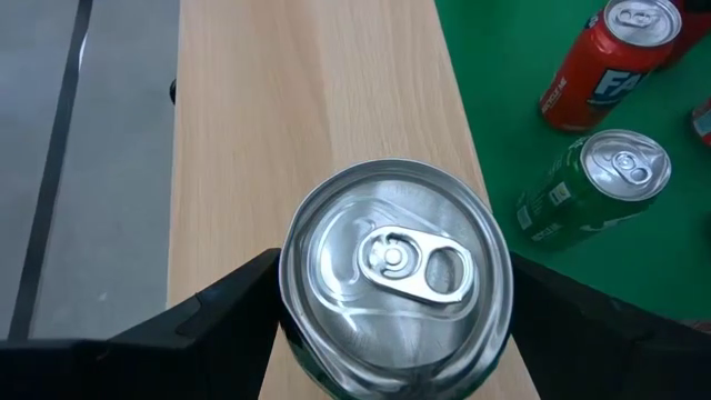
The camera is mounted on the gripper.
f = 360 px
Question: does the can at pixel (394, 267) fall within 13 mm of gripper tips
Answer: no

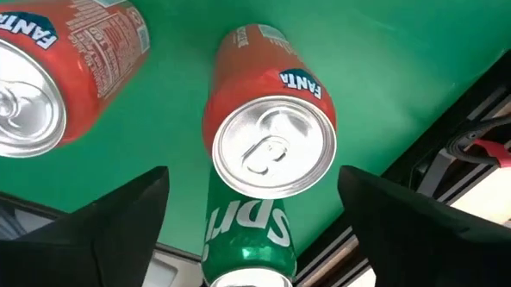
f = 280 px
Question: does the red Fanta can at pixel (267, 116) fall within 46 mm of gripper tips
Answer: yes

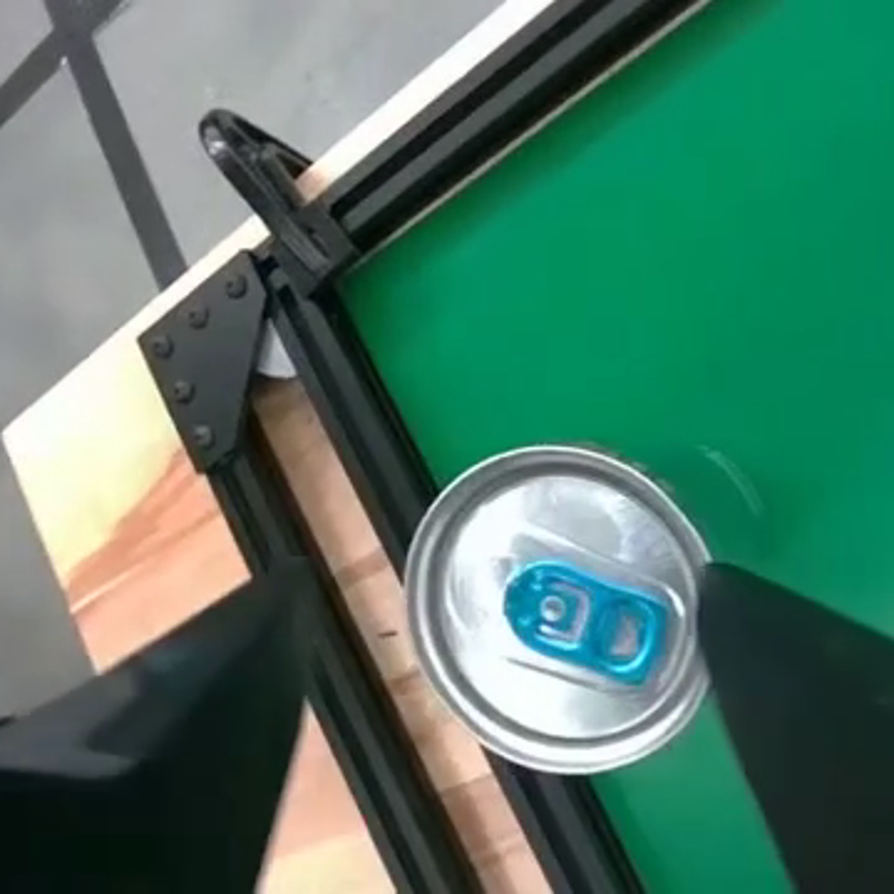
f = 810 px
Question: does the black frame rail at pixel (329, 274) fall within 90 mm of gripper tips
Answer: no

